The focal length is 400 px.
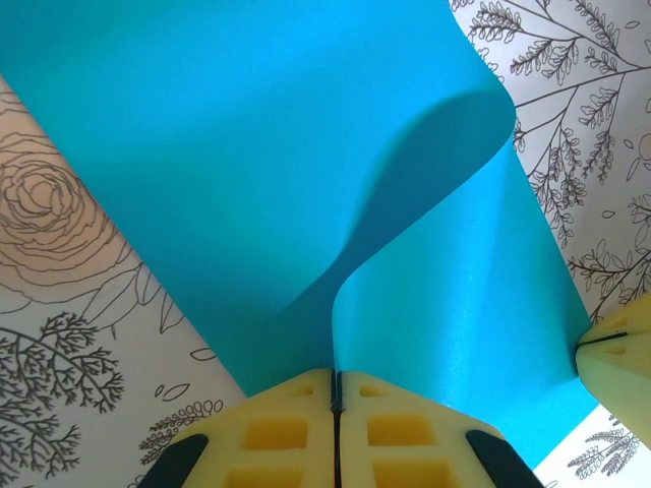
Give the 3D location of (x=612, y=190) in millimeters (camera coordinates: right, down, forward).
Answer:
(93, -18, 128)

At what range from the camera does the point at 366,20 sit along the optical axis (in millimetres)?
95

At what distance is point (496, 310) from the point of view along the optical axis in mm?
115

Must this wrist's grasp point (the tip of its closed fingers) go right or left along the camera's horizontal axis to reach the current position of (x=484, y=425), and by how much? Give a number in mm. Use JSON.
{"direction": "right", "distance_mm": 24}

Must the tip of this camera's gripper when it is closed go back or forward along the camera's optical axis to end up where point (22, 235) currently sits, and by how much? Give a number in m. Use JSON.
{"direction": "back", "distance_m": 0.017}

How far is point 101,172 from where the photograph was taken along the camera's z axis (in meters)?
0.080

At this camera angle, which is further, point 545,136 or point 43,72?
point 545,136

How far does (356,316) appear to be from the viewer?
0.100 metres

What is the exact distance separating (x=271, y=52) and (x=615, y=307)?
13.5 cm

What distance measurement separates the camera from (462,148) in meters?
0.106

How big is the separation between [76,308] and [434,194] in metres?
0.087

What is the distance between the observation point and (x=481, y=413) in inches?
4.65

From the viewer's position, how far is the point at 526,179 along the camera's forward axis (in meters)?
0.115

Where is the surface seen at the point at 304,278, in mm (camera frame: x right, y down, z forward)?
(-6, 8, 95)

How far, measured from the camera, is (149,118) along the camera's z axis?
8.1cm

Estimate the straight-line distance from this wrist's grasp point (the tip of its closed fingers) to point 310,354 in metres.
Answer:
0.010

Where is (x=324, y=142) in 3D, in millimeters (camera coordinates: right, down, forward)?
(-1, -24, 94)

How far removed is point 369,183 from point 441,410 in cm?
5.4

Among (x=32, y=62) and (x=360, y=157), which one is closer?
(x=32, y=62)

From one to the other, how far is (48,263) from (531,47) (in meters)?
0.134

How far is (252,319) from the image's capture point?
0.301 feet

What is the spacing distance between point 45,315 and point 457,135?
0.104 m

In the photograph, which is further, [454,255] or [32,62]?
[454,255]

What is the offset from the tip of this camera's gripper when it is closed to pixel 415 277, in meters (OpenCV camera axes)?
(0.021, -0.026, 0.009)

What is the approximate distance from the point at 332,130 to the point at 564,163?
2.98 inches
